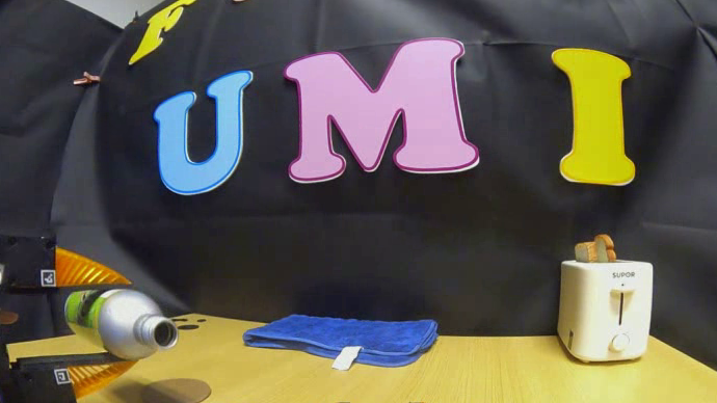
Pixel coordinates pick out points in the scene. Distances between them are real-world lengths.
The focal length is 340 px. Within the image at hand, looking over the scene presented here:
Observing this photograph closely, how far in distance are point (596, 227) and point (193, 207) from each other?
92.0cm

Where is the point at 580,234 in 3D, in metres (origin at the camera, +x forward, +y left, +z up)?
(0.503, -0.398, -0.049)

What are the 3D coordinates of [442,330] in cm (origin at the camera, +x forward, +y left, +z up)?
(60.2, -16.8, -28.9)

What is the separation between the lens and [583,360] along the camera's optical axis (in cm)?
33.5

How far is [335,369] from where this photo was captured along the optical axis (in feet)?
1.465

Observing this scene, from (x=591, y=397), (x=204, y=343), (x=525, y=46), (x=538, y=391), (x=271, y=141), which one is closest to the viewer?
(x=591, y=397)

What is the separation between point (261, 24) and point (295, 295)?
2.650 feet

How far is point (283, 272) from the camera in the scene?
0.723m

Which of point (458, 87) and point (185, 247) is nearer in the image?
point (458, 87)

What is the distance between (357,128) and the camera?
65.3 centimetres

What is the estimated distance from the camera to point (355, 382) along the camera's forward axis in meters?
0.390

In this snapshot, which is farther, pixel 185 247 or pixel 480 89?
pixel 185 247

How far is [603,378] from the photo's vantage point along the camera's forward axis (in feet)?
0.900

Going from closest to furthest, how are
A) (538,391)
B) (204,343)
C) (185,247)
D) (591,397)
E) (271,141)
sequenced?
(591,397) → (538,391) → (204,343) → (271,141) → (185,247)

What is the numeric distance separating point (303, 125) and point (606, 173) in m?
0.602

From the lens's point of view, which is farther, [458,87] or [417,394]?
[458,87]

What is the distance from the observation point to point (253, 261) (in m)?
0.750

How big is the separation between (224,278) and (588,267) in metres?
0.788

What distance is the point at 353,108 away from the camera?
65.5 cm

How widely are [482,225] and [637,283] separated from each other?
0.307 meters

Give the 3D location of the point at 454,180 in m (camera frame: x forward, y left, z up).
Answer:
(0.590, -0.173, 0.048)

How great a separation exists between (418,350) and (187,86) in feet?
3.157

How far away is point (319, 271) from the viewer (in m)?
0.692
